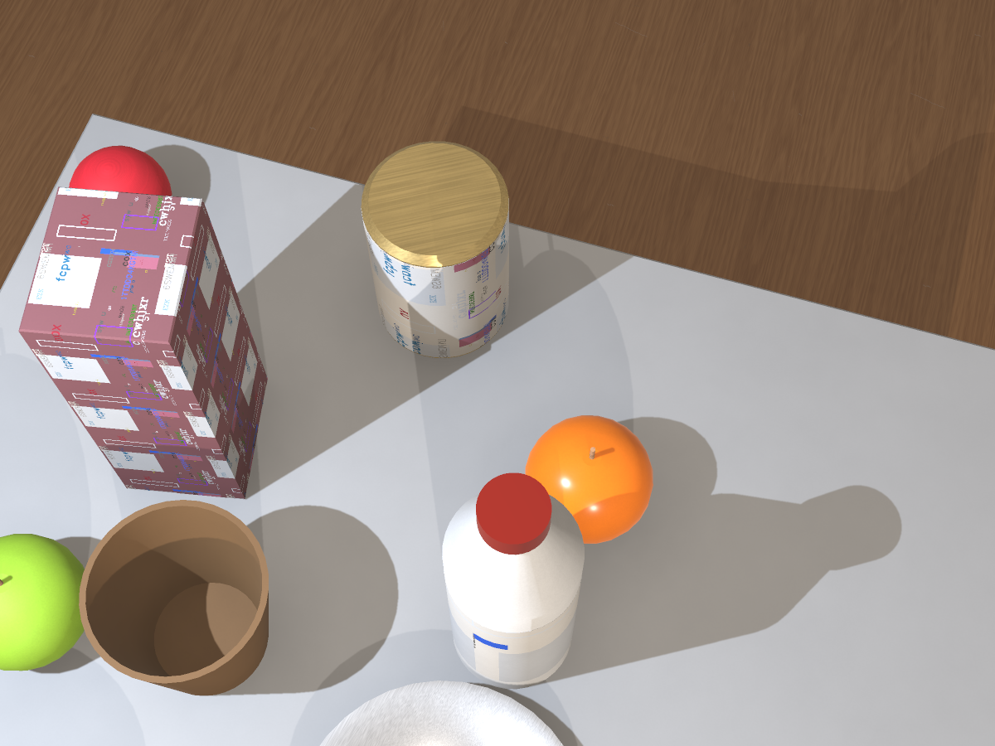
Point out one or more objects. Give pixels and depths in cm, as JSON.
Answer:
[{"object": "box", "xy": [148, 340], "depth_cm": 58.2}, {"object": "bottle", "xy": [512, 581], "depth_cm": 57.6}]

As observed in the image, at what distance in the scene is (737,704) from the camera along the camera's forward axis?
701 millimetres

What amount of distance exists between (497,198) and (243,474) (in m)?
0.20

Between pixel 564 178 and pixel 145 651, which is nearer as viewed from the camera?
pixel 145 651

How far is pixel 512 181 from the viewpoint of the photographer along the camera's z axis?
1601mm

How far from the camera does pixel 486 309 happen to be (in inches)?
29.46

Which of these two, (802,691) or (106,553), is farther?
(802,691)

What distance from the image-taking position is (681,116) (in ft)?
5.37

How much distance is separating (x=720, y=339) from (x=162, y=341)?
1.099 ft

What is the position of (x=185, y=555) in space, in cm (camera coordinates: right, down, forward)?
(-15.5, 9.1, 69.8)

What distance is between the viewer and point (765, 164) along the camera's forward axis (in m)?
1.61

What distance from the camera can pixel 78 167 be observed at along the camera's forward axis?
2.568 ft

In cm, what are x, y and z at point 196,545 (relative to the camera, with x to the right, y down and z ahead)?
(-14.8, 8.5, 69.2)

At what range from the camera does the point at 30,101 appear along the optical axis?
1.65 metres

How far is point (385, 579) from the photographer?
73.0cm

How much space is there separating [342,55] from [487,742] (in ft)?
3.79

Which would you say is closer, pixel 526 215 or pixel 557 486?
pixel 557 486

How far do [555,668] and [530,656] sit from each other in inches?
2.19
